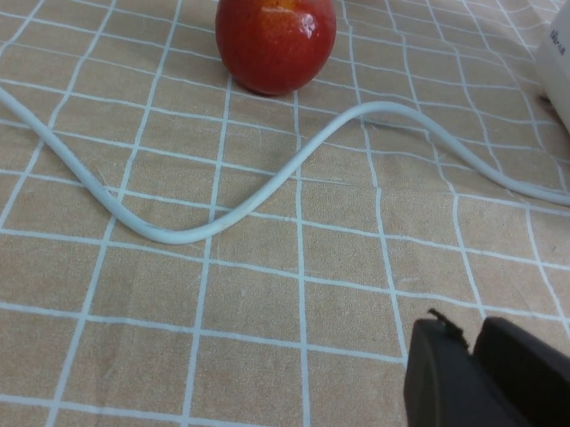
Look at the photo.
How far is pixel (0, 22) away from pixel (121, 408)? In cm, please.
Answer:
27 cm
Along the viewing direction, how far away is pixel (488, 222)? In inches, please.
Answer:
13 in
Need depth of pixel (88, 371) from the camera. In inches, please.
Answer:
8 in
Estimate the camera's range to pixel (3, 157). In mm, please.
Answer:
257 mm
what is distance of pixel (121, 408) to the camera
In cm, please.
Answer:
19 cm
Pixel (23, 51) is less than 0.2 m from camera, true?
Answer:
no
